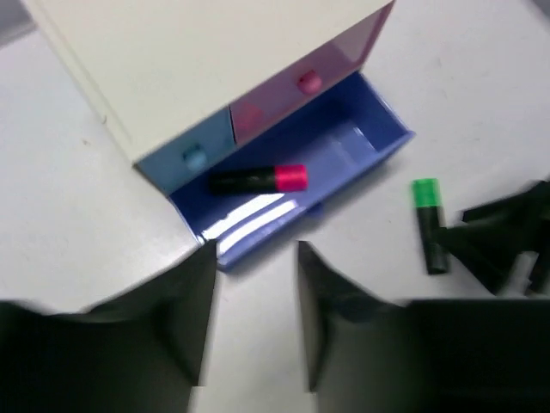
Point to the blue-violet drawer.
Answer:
(382, 146)

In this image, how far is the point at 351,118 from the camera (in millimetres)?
396

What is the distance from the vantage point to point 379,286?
1.177 ft

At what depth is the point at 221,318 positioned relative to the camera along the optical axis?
1.142 ft

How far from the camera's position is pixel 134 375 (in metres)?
0.06

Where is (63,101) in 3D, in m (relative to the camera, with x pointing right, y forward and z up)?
(-0.245, 0.399, 0.130)

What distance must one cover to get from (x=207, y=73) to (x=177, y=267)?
0.553 ft

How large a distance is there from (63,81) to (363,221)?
394mm

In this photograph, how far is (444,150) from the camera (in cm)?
39.5

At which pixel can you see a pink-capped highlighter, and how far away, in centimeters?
(258, 179), 36.0 centimeters

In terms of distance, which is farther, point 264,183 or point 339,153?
point 339,153

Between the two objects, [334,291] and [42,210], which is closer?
[334,291]

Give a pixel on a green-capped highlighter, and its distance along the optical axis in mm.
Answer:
(428, 225), 360 mm

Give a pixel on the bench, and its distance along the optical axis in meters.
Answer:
[86, 224], 0.366 meters

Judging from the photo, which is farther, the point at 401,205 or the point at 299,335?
the point at 401,205

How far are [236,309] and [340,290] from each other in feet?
0.92

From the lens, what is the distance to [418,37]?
43.0cm

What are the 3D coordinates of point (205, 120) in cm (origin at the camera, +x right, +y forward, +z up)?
(-4.3, 22.9, 6.1)

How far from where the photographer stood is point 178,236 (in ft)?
1.20

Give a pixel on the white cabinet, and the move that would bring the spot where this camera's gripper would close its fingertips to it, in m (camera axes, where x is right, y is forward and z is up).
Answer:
[198, 60], offset (-0.044, 0.085, 0.121)

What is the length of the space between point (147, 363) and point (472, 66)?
500mm

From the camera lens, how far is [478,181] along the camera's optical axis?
38.7cm
